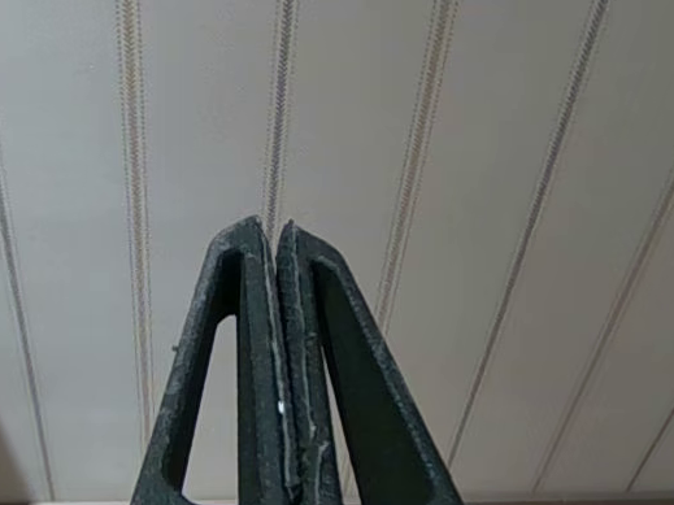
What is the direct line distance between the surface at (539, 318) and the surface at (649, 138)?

20.7 centimetres

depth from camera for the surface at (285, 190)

73.4 centimetres

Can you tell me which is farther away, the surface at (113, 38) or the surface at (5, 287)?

The surface at (5, 287)

